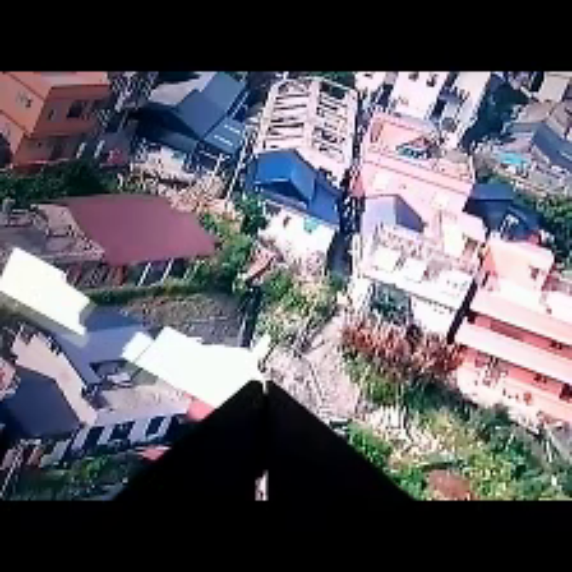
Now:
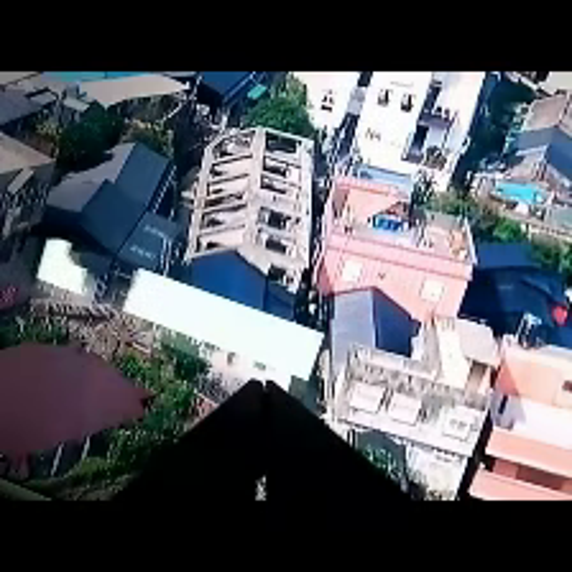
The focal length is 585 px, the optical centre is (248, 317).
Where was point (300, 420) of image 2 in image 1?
on the gripper
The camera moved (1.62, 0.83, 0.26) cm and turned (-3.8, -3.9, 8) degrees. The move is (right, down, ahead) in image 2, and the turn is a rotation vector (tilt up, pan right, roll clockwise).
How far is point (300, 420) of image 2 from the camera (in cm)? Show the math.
Same point in image 1: it moves with the camera, so can't triangulate
Depth ≈ 16.1 cm
